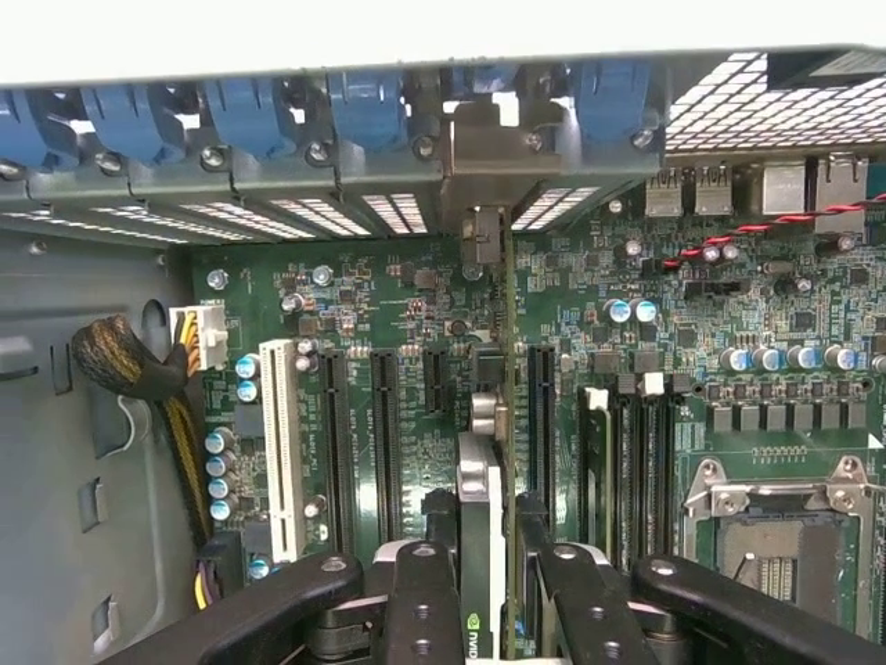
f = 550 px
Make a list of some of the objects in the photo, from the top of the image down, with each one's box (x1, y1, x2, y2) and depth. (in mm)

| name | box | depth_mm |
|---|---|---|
| blue plastic latch | [570, 60, 651, 144] | 88 |
| blue plastic latch | [328, 71, 408, 152] | 90 |
| blue plastic latch | [205, 78, 298, 159] | 90 |
| blue plastic latch | [82, 83, 186, 165] | 91 |
| blue plastic latch | [0, 90, 79, 172] | 92 |
| cylindrical capacitor | [815, 234, 857, 256] | 198 |
| cylindrical capacitor | [604, 299, 631, 324] | 206 |
| white power connector | [169, 305, 228, 371] | 201 |
| white PCI slot | [259, 339, 305, 562] | 204 |
| black expansion slot | [527, 345, 557, 533] | 207 |
| cylindrical capacitor | [824, 345, 857, 371] | 206 |
| cylindrical capacitor | [786, 345, 818, 370] | 205 |
| cylindrical capacitor | [752, 346, 781, 371] | 206 |
| cylindrical capacitor | [720, 348, 750, 371] | 206 |
| black expansion slot | [370, 349, 403, 543] | 213 |
| black expansion slot | [320, 351, 356, 554] | 211 |
| cylindrical capacitor | [234, 353, 260, 380] | 211 |
| cylindrical capacitor | [205, 427, 235, 454] | 214 |
| cylindrical capacitor | [205, 450, 235, 478] | 214 |
| cylindrical capacitor | [209, 495, 238, 521] | 216 |

